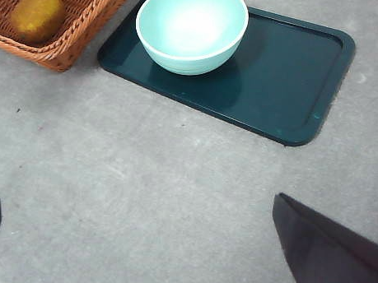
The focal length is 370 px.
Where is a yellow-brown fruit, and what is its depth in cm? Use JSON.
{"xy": [37, 16], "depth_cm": 45.0}
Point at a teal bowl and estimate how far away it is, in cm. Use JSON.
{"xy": [192, 25], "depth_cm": 45.2}
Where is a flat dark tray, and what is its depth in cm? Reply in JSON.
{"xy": [295, 77], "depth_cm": 40.4}
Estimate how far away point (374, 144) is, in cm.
35.5
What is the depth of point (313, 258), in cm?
9.9
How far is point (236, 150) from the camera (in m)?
0.372
